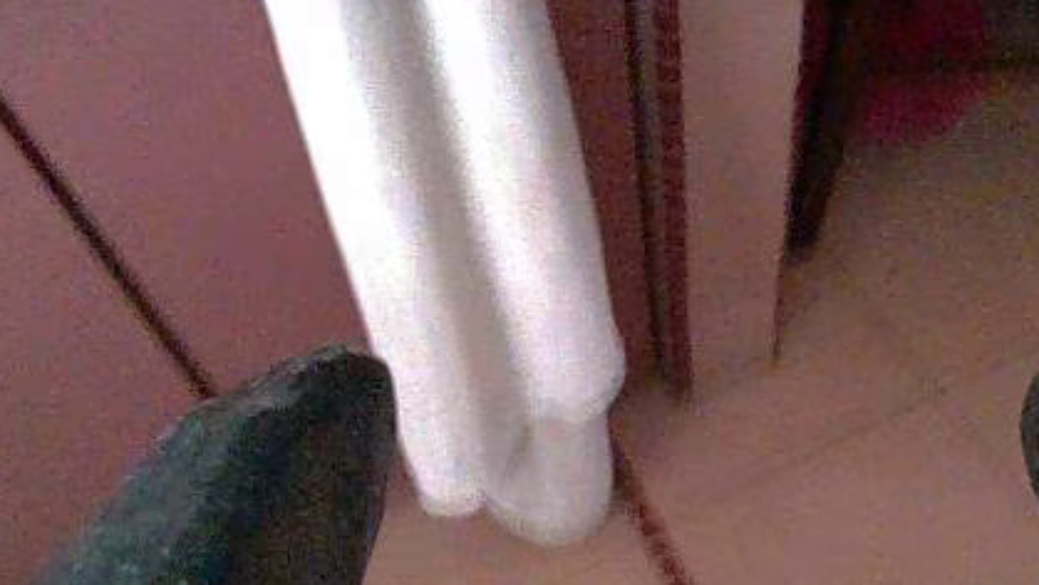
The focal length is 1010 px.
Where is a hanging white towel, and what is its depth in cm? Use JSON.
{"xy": [415, 115], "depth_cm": 46.9}
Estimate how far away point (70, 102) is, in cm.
48.9
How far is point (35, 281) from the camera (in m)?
0.56
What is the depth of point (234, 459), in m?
0.07
